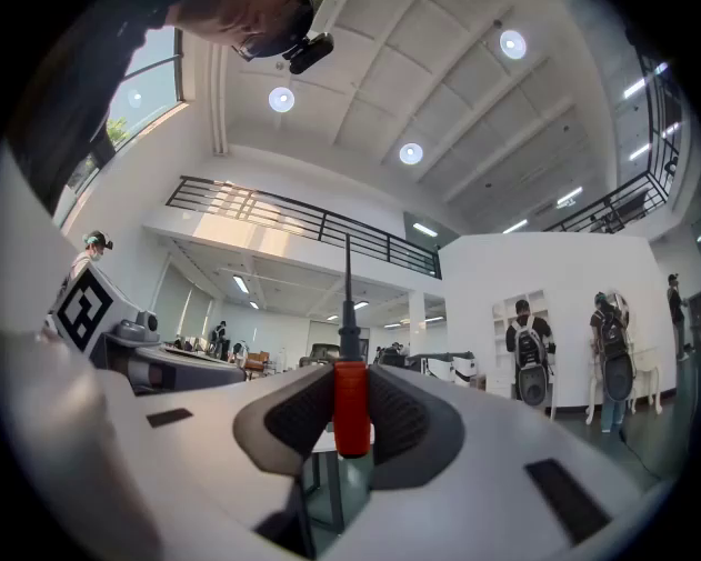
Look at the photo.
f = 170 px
Measured from the camera, the farther of the surface at (417, 220) and the surface at (411, 257) is the surface at (417, 220).
From the lens, the surface at (272, 293) is about 501 cm away.
Relative to the camera, the surface at (442, 236) sits at a depth of 588 cm.
From where the picture was taken, the surface at (279, 189) is about 319 cm away.
